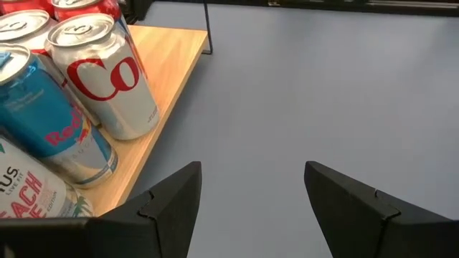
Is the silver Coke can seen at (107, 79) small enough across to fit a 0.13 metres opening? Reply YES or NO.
YES.
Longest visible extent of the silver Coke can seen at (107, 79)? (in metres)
~0.129 metres.
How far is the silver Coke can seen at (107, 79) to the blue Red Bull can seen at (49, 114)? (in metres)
~0.055 metres.
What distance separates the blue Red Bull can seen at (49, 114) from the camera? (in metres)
~0.166 metres.
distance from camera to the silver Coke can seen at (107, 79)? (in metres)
~0.202 metres.
